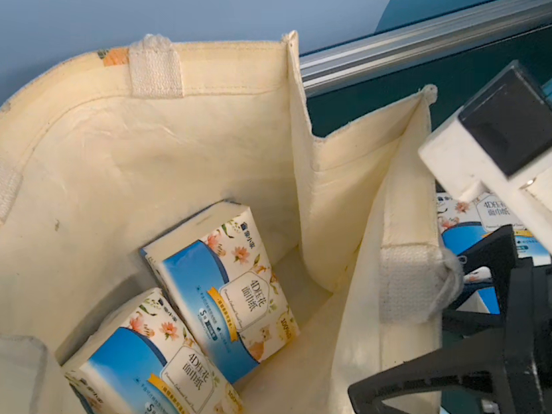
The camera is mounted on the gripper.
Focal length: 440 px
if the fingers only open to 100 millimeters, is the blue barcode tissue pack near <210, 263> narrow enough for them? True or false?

true

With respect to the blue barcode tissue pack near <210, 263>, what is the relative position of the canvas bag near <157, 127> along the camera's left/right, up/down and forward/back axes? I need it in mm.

left 30 millimeters; up 91 millimeters; back 58 millimeters

